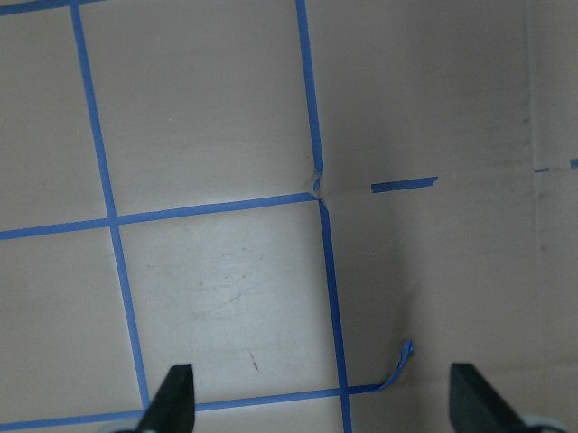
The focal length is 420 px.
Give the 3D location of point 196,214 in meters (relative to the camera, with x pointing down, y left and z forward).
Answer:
(-0.002, 0.111, 0.479)

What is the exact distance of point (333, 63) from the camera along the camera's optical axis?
0.454 meters

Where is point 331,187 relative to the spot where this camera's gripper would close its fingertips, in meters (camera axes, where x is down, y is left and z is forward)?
(-0.091, -0.032, 0.313)

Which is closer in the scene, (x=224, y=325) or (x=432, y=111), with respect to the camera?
(x=432, y=111)

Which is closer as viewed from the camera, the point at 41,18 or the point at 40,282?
the point at 41,18

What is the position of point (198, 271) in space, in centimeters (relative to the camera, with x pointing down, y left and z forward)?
(6.6, 11.1, 48.9)

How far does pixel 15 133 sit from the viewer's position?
46.8 centimetres

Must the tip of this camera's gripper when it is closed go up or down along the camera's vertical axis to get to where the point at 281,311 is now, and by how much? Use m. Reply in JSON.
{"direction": "down", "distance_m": 0.055}

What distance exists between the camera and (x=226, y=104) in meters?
0.461

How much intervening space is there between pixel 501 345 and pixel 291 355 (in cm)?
25.2

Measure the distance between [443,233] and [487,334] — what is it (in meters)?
0.135

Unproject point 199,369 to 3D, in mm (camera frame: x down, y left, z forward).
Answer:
(186, 114, 506)

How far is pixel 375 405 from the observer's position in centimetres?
51.1

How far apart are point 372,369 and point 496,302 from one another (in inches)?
6.54

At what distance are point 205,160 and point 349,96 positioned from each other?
0.175m

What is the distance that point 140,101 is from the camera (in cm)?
46.2

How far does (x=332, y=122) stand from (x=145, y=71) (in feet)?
0.697

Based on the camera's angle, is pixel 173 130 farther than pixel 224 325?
No

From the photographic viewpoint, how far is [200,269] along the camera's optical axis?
48.8cm

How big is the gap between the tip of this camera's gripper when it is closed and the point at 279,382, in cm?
37.7

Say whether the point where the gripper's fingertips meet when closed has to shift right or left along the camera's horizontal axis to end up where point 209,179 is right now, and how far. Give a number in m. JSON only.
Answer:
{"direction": "left", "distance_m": 0.106}

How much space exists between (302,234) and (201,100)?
0.187 metres

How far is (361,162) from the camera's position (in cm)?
46.9

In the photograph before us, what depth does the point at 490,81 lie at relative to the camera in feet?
1.494

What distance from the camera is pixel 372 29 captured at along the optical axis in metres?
0.449
